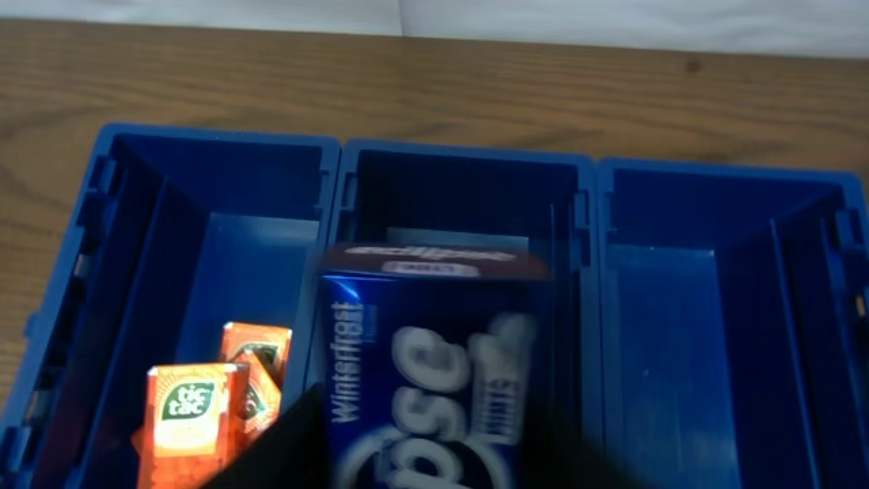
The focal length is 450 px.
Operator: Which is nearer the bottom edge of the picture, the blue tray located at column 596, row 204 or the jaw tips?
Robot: the jaw tips
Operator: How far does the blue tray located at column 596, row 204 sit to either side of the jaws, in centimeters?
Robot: right: 6 centimeters
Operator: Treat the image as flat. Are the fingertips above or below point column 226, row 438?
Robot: above
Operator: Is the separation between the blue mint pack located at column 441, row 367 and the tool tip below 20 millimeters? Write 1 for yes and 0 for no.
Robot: 0
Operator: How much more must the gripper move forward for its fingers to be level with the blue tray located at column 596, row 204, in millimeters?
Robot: 85 millimeters
